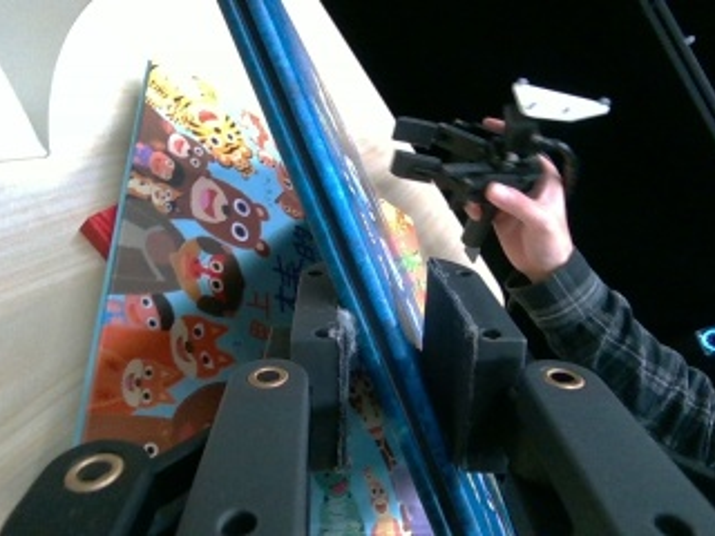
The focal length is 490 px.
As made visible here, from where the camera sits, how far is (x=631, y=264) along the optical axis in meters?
1.230

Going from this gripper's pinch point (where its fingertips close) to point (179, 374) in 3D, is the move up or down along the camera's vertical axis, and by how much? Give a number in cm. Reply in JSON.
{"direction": "down", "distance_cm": 3.8}

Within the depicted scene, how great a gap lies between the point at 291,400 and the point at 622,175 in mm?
1297

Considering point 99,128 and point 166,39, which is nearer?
point 99,128

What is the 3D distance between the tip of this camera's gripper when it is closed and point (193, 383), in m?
0.129

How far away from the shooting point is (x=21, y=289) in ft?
0.654

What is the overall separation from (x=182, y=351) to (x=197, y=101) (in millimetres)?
164

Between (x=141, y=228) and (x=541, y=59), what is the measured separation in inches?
46.47

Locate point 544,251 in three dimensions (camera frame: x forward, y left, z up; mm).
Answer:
(452, -172, 16)

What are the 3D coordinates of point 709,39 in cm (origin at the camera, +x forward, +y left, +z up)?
(103.4, -74.0, 48.3)

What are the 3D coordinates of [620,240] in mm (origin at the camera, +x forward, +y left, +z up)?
(1220, -652, 70)

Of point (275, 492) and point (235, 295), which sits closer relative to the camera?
point (275, 492)

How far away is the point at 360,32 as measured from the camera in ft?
4.381

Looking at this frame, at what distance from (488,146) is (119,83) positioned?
310mm

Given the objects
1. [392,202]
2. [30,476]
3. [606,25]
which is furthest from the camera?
[606,25]

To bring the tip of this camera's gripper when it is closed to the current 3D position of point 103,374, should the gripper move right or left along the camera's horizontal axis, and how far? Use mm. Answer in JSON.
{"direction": "left", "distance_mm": 103}

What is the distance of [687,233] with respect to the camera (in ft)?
3.794

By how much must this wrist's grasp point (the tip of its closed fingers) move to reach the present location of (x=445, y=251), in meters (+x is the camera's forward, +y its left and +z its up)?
(0.447, -0.094, 0.027)

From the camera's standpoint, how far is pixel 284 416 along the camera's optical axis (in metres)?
0.062

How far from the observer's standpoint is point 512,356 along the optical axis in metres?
0.075

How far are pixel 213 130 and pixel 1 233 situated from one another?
0.131 m

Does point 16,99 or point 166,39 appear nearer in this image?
point 16,99

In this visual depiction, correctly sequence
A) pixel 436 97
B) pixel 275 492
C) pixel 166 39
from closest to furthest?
1. pixel 275 492
2. pixel 166 39
3. pixel 436 97

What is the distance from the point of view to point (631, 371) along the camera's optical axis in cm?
47.8

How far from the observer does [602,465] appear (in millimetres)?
54

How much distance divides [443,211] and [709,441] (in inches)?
14.12

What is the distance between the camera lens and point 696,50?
3.439ft
